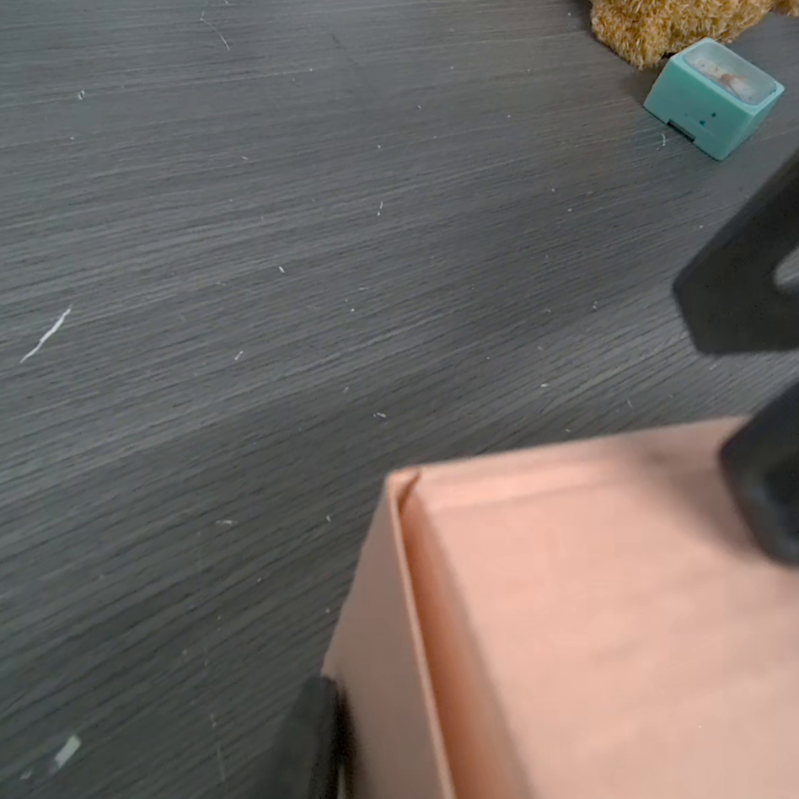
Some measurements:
**If the robot was trying to centre the teal cube clock, did its aim overshoot to the left?**
Yes

**For a person standing where the camera is and facing the same way, which hand, right or left, is nearer to the teal cube clock?**
Right

